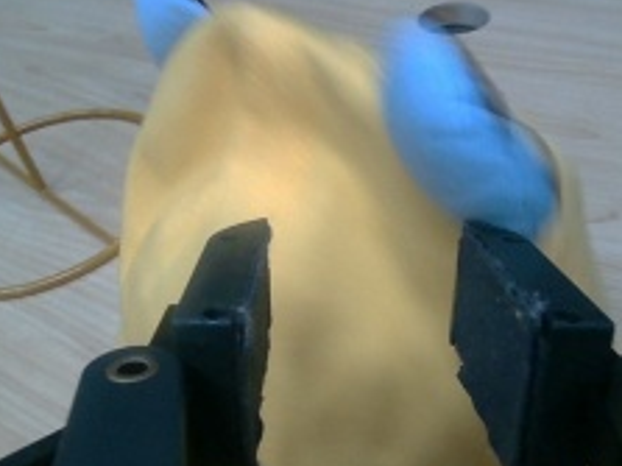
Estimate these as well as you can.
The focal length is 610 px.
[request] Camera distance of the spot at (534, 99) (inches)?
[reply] 14.1 inches
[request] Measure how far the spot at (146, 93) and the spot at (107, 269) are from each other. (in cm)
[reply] 16.4 centimeters
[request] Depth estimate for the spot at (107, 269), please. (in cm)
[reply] 29.8 centimeters
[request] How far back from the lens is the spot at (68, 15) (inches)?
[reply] 20.9 inches
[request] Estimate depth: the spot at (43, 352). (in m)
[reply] 0.265 meters
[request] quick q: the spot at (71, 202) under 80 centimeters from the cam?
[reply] yes
